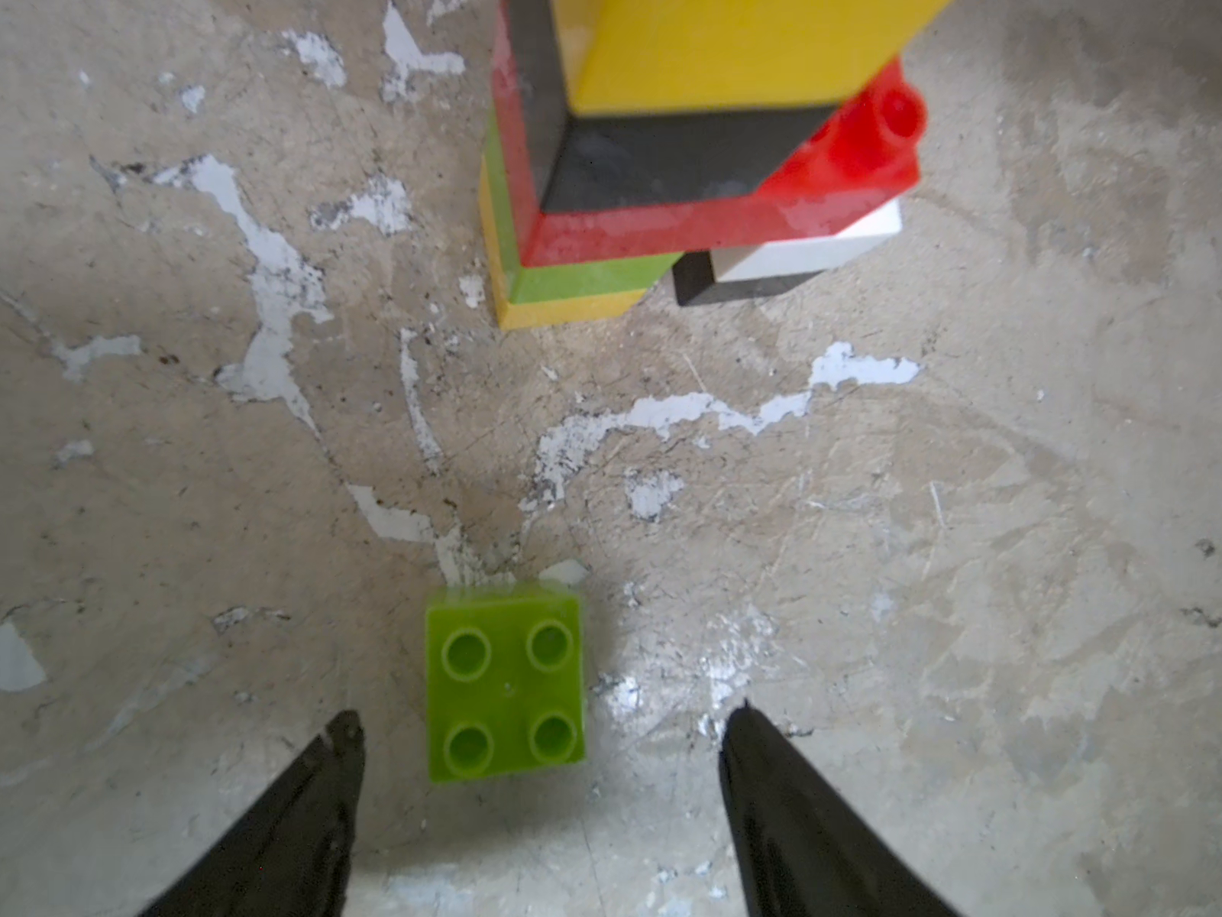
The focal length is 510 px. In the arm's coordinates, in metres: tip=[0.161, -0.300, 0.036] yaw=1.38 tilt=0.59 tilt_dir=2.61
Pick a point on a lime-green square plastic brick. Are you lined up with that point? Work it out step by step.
Lime-green square plastic brick: at (504, 682)
Going straight down, the gripper lands at: (550, 729)
Gap right in the picture ≈ -0.009 m
Gap up in the picture ≈ 0.008 m
Picture right, in the arm's axes = (cos(yaw), sin(yaw)) = (cos(1.38), sin(1.38)) = (0.190, 0.982)
Picture up, in the arm's axes = (-sin(yaw), cos(yaw)) = (-0.982, 0.190)
Move = gap right × picture right + gap up × picture up = -0.009 × (0.190, 0.982) + 0.008 × (-0.982, 0.190) = (-0.010, -0.007) m
New position = tip + move = (0.161, -0.300) + (-0.010, -0.007) = (0.151, -0.307) m
Length of the move = √((-0.010)² + (-0.007)²) = 0.012 m
Lined up (within 0.02 m)? 0.012 < 0.02, so yes
